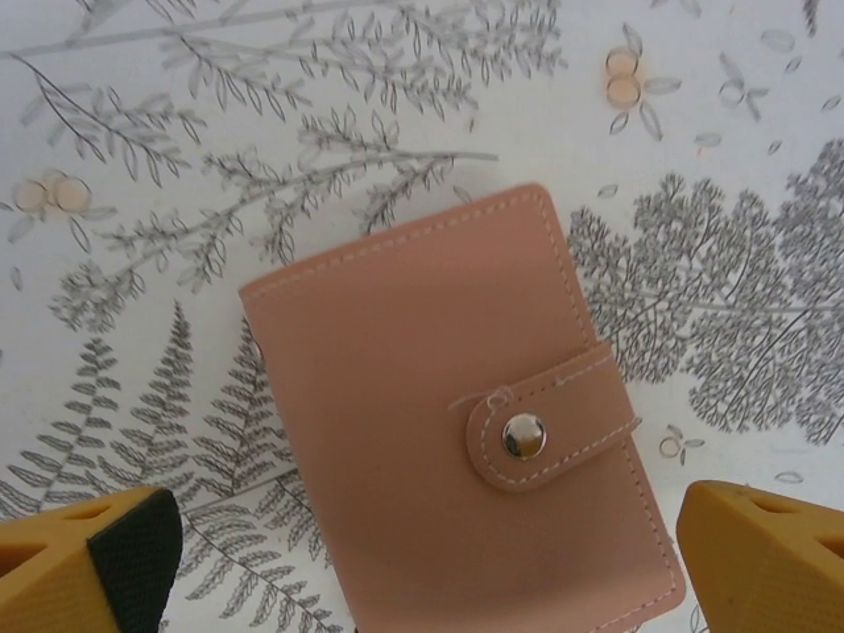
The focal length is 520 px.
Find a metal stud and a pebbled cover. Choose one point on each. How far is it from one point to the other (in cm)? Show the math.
Metal stud: pixel (522, 435), depth: about 11.6 cm
Pebbled cover: pixel (441, 326), depth: about 12.0 cm
Offset across the image: about 3.1 cm
Depth offset = 12.0 - 11.6 = 0.4 cm
Distance = sqrt(offset across the image^2 + depth offset^2) = sqrt(3.1^2 + 0.4^2) = 3.1 cm
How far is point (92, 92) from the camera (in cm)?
13.6
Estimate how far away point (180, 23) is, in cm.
13.7
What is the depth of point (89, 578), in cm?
7.1
